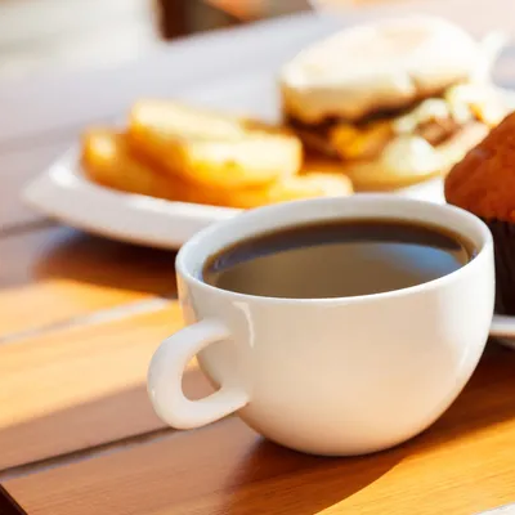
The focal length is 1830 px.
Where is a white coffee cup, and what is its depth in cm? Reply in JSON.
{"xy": [328, 339], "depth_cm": 59.1}
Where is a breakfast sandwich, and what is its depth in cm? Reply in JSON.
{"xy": [393, 99], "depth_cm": 88.6}
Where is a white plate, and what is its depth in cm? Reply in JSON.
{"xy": [159, 213], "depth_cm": 80.5}
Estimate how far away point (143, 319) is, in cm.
74.3
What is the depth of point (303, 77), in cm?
91.2
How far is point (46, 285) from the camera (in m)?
0.795
